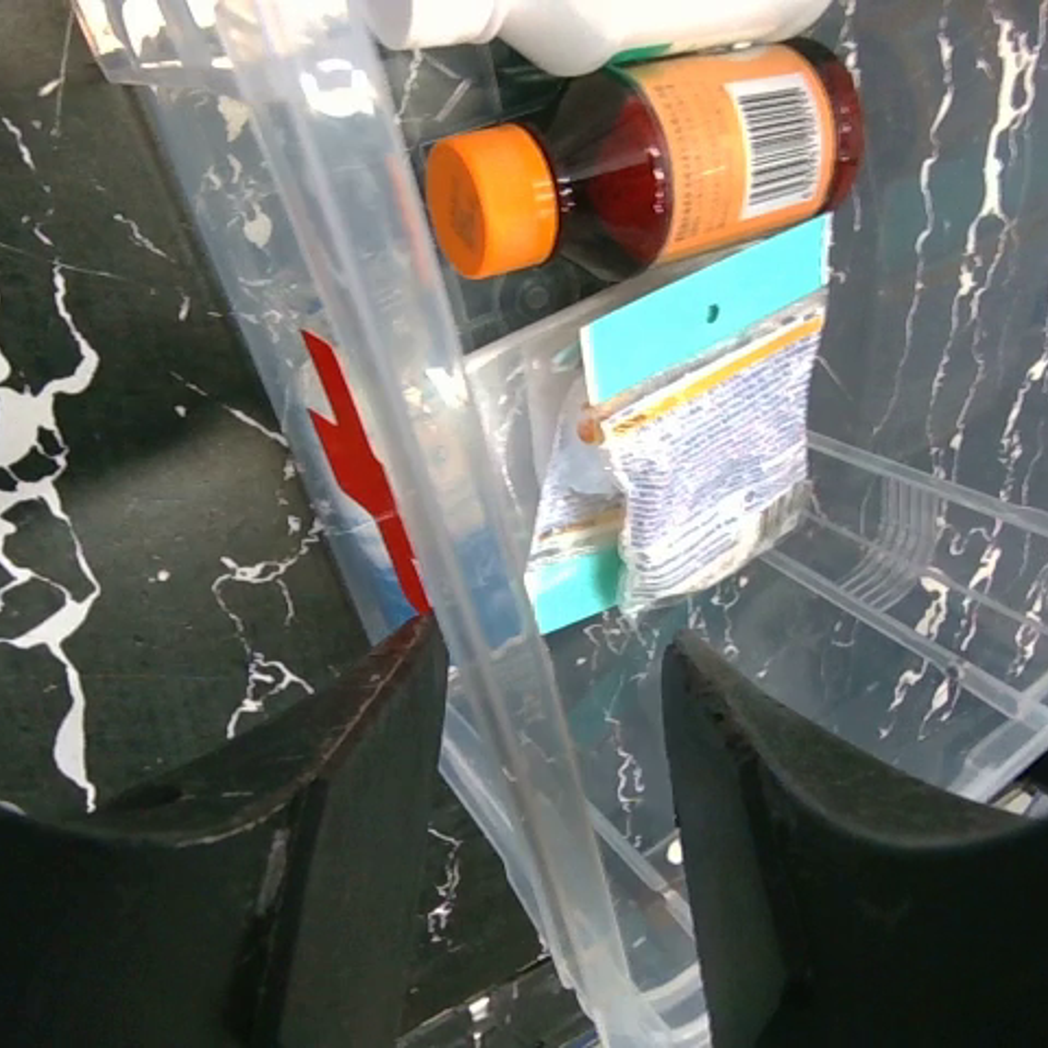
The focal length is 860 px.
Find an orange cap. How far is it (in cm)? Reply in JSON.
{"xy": [492, 191], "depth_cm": 16.6}
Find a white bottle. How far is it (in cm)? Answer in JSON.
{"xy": [568, 38], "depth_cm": 15.9}
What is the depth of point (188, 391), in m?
0.185
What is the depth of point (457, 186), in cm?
17.2
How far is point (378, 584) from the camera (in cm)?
21.1
